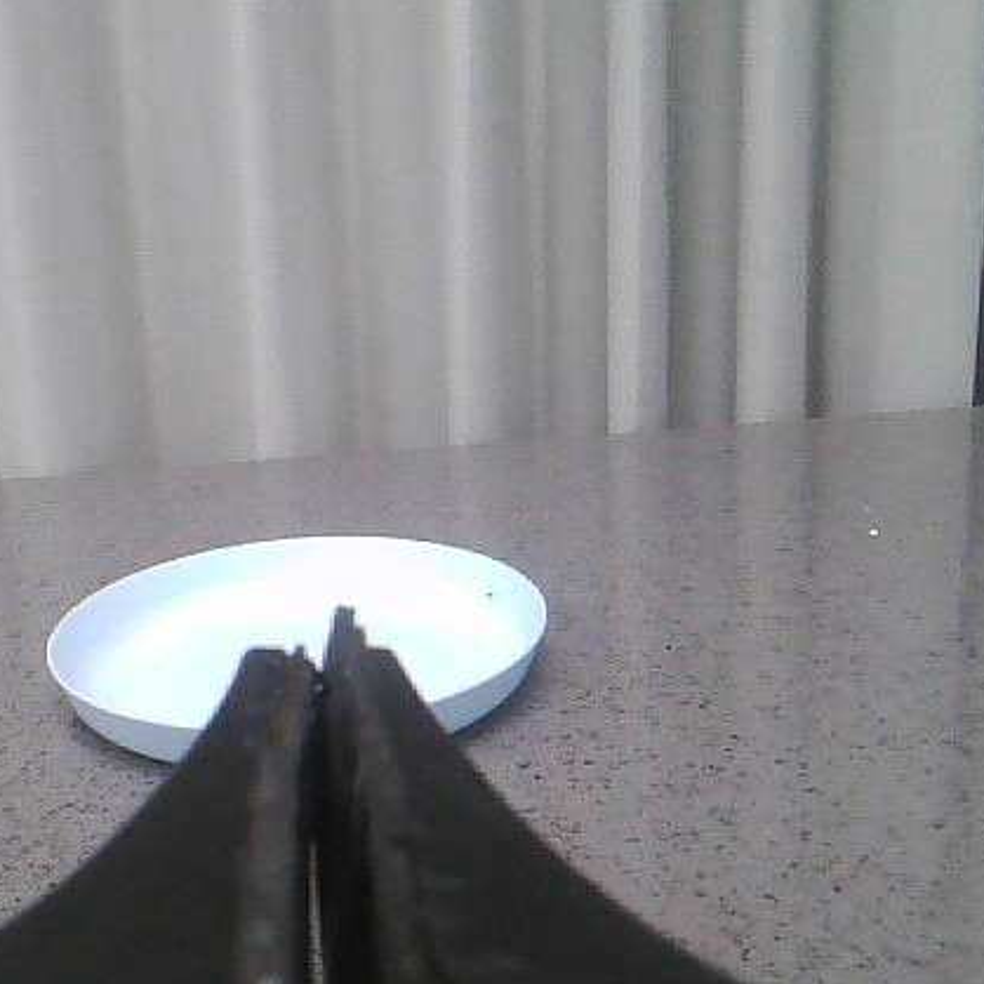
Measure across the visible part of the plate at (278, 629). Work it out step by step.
Physical size ≈ 18.0 cm
Edges: (48, 667), (547, 618)
Size in the image = √((547 - 48)² + (667 - 618)²) = 501 px
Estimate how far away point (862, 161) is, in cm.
76.1
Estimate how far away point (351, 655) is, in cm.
11.8
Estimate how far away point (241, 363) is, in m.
0.775
